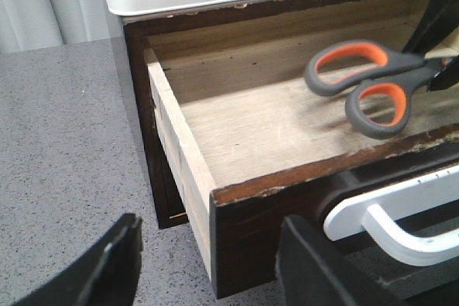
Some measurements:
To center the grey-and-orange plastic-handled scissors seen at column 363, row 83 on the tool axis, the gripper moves 4 inches to the right and 0 inches up.
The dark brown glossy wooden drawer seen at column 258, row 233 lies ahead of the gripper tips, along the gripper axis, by 2 inches.
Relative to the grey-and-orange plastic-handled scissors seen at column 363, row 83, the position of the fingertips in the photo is lower.
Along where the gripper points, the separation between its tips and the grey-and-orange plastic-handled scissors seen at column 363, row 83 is 7 inches.
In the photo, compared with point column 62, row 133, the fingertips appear lower.
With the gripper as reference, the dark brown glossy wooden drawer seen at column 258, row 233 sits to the right.
